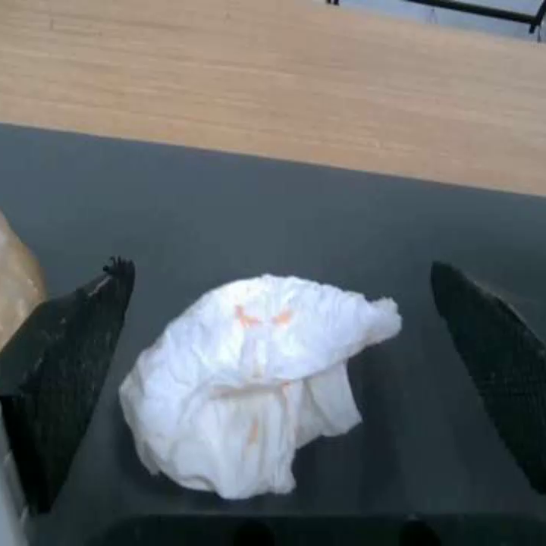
How much jaw opening does the crumpled tissue require in cm? Answer in JSON. -> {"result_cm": 6.1}
Compare the depth of the crumpled tissue and the dark grey mat; which is closer to the camera? Answer in JSON. -> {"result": "crumpled tissue"}
